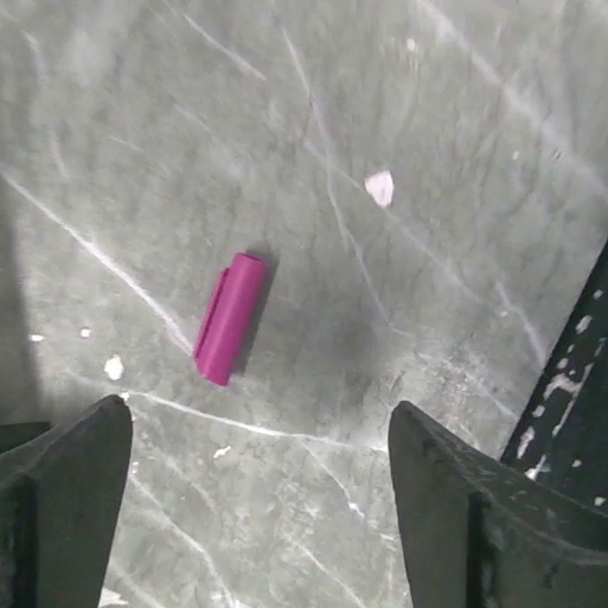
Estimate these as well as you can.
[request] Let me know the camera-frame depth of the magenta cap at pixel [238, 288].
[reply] 19.1cm.
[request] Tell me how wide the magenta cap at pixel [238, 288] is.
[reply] 1.5cm.
